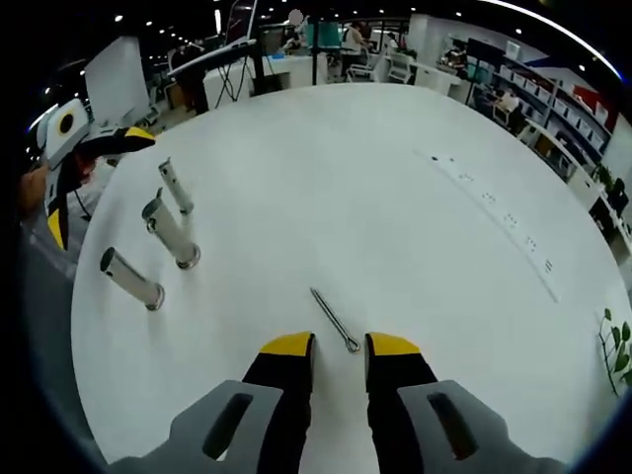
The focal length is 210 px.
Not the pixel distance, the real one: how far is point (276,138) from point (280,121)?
Straight line: 7.2 cm.

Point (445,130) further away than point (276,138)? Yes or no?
yes

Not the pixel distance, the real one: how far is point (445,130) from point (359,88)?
approx 31.8 cm

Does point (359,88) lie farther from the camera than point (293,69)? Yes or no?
no

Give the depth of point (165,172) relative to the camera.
About 14.5 cm.

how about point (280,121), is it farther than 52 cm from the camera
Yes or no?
no

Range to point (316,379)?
Approximately 10.9 cm.

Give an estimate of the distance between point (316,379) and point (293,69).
212.2 cm or so.

